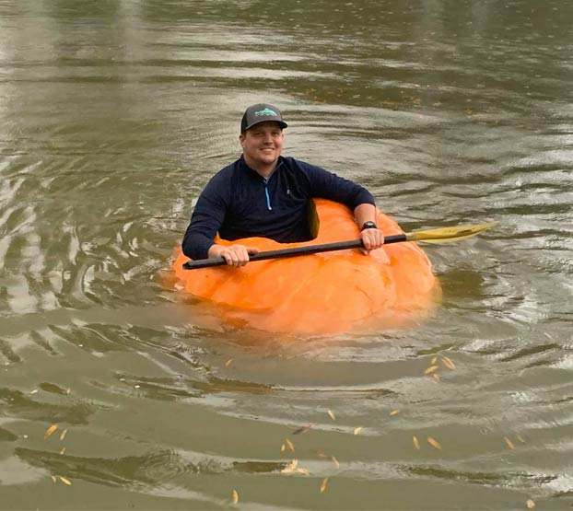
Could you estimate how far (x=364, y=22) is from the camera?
56.9 ft

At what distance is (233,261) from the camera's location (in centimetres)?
420

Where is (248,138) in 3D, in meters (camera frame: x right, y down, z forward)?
(-0.25, -0.76, 4.67)

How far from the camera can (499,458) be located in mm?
3215

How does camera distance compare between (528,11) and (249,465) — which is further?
(528,11)

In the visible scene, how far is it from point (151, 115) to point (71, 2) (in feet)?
39.4

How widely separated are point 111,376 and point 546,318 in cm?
267

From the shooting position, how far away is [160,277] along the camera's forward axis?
5.09 meters

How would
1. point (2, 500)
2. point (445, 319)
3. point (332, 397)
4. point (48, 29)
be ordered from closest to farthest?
point (2, 500), point (332, 397), point (445, 319), point (48, 29)

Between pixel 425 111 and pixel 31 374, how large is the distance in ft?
23.5

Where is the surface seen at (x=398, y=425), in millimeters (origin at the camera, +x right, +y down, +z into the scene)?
(537, 818, 3438)

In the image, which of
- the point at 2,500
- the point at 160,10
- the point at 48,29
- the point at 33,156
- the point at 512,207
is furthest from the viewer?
the point at 160,10

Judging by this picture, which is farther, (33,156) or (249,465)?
(33,156)

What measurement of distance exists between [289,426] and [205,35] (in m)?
12.3

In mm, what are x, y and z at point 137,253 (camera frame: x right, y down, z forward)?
(-1152, -14, 5547)

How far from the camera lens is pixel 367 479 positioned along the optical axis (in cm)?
310

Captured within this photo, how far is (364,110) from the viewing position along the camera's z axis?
31.7 feet

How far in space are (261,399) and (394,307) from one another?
1117 mm

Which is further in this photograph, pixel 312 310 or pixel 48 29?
pixel 48 29

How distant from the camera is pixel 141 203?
657 cm

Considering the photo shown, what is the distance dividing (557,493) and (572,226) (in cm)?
345

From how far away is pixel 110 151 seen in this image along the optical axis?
8008 mm

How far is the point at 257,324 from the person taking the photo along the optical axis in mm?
4250
